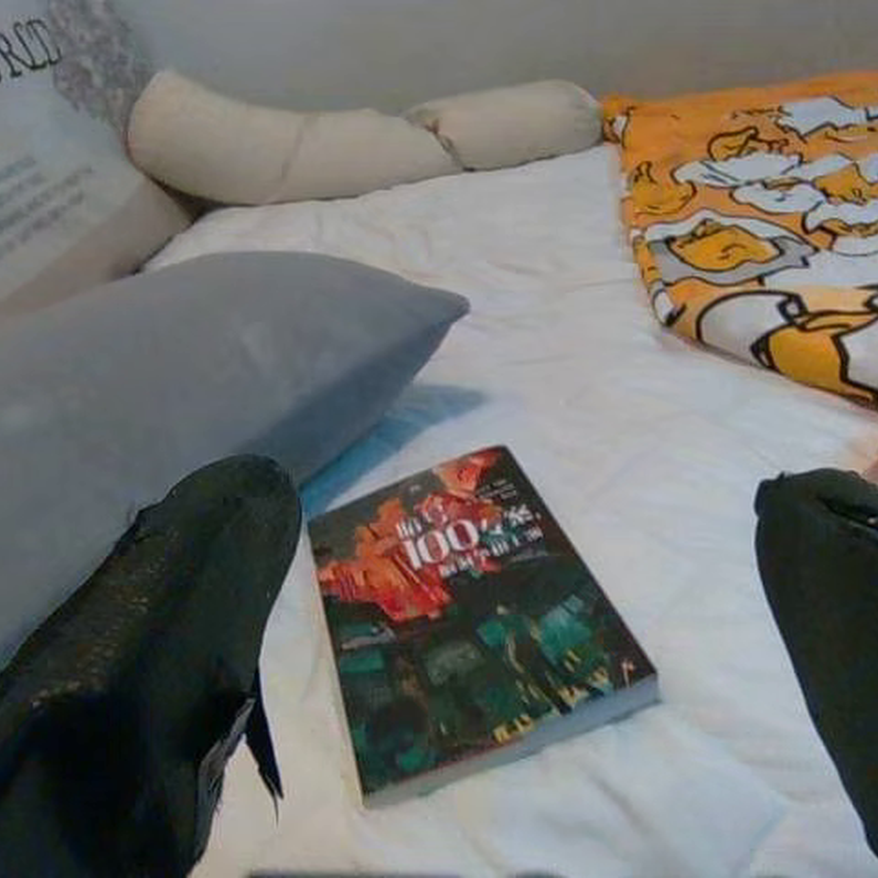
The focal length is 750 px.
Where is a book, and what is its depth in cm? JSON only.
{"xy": [483, 648], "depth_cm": 36.4}
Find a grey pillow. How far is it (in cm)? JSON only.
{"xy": [24, 439], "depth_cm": 36.6}
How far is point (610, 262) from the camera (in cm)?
77.3
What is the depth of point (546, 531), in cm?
41.6
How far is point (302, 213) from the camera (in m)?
1.08
